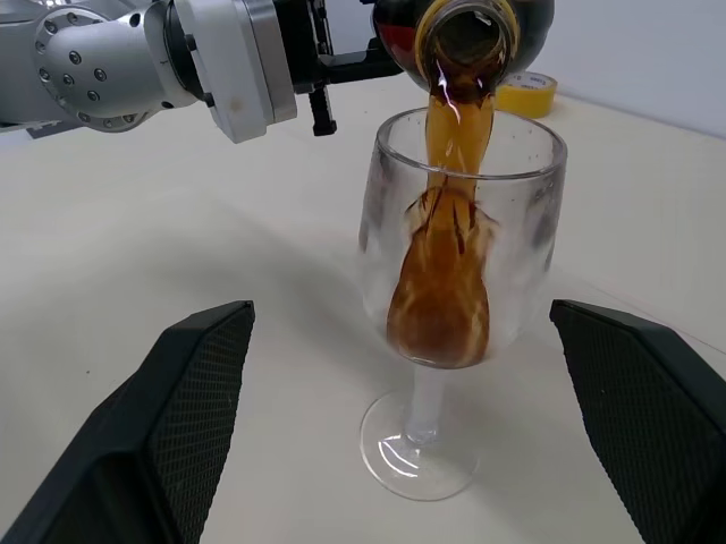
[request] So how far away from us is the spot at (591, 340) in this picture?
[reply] Around 8.6 cm
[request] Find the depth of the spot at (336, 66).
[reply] Around 19.6 cm
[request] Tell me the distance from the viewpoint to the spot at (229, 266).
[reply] Around 36.7 cm
